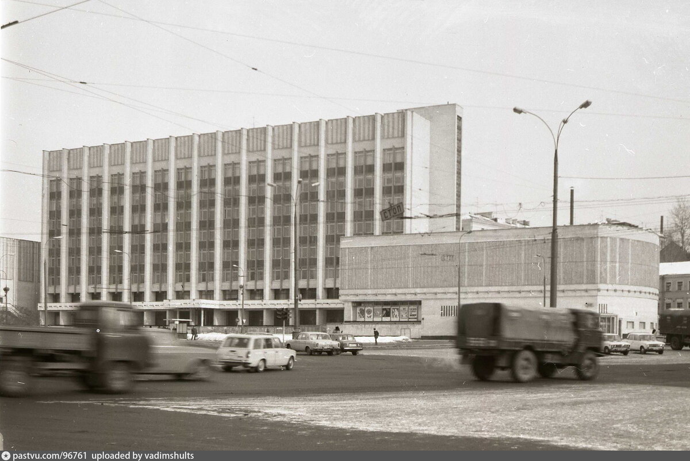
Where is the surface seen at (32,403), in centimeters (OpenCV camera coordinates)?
(-558, 308, 1477)

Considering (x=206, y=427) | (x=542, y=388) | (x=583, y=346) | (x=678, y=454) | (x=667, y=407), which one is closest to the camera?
(x=678, y=454)

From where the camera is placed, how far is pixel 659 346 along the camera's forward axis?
170 ft

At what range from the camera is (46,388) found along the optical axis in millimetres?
18594

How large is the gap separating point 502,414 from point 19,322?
5562cm

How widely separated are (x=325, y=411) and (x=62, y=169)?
70.6m

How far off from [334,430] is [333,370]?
63.4 feet

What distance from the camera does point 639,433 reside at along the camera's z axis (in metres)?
11.0

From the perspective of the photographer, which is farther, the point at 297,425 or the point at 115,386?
the point at 115,386

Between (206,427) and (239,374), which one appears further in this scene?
(239,374)

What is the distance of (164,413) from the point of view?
13.3 metres

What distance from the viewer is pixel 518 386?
2097 cm

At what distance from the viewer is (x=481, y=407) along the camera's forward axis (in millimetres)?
14781

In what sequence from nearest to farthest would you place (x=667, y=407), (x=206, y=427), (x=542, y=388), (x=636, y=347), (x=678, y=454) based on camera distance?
(x=678, y=454) < (x=206, y=427) < (x=667, y=407) < (x=542, y=388) < (x=636, y=347)

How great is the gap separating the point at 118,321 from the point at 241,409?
4890mm

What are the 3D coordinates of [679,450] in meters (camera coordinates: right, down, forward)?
(3.84, 2.52, 9.50)

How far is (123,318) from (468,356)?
9.96 m

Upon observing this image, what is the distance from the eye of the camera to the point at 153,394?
58.1ft

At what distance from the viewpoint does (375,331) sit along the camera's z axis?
243ft

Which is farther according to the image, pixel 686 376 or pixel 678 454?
pixel 686 376

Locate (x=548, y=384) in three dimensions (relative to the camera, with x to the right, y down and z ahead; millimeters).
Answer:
(5346, 4060, 21766)

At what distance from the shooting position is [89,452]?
8.90 meters

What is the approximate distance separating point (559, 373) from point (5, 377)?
57.2ft
